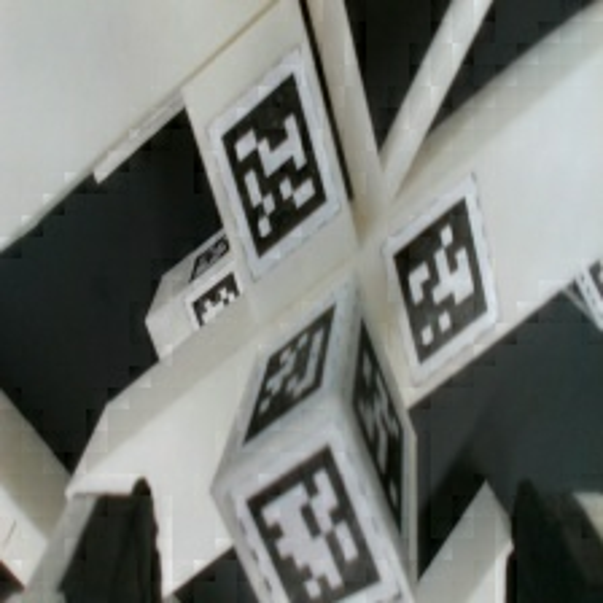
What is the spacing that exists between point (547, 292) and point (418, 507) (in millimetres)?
146

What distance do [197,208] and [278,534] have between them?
0.141 m

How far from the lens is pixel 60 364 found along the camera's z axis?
22.2cm

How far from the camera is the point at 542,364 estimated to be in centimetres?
23.2

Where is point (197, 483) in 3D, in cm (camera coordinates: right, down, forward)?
(-3.2, 3.1, 12.6)

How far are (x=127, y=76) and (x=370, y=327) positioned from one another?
0.218ft

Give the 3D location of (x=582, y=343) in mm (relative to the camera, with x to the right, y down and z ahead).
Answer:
(149, 14, 230)

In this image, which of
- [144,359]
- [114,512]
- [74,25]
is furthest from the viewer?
[144,359]

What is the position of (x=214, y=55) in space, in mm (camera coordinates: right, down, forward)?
(-22, -32, 102)

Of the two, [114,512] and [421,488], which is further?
[421,488]

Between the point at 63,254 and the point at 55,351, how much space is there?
0.031 m

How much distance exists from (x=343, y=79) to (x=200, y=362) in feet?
0.200

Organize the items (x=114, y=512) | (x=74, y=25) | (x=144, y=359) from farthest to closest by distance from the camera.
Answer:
(x=144, y=359), (x=74, y=25), (x=114, y=512)

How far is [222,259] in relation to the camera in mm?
190

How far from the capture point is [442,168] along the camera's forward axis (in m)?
0.112

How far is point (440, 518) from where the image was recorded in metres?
0.247

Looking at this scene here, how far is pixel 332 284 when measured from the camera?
0.113 m

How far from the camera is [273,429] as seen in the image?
0.277 ft

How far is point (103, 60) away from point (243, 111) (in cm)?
3.3

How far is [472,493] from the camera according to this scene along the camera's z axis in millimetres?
245

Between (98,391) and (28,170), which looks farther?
(98,391)

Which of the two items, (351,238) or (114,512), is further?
(351,238)

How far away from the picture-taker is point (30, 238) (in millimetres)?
208
